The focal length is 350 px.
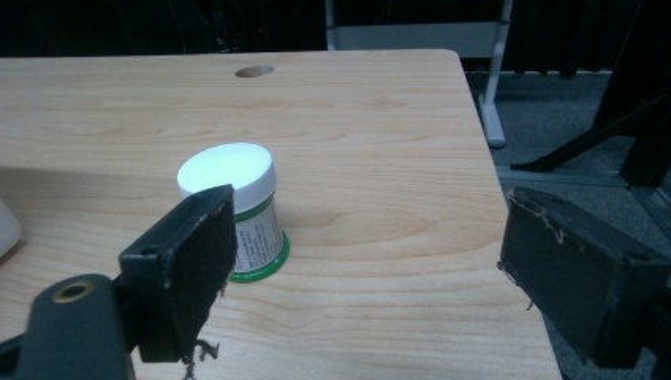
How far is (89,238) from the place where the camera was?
19.9 cm

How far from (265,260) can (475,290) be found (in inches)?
3.82

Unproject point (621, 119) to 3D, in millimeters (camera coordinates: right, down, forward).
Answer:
(879, -215, 1048)

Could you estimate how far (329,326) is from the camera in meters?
0.143

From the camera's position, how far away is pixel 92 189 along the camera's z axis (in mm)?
240

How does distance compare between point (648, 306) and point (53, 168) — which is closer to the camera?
point (648, 306)

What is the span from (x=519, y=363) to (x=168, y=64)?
0.532 metres

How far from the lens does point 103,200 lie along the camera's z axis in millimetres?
229

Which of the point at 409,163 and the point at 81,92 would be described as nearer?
the point at 409,163

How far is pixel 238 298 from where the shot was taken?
158mm

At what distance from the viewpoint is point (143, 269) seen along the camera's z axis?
0.199 ft

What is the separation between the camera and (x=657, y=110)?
994 millimetres

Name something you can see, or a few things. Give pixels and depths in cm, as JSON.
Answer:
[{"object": "jar", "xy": [230, 168], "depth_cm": 14.8}]

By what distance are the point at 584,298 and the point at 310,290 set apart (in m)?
0.112

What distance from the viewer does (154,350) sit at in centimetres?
6.5

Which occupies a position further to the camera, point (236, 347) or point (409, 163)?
point (409, 163)

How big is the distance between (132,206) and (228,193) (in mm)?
166

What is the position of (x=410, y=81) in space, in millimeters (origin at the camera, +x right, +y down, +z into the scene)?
(80, -115, 365)
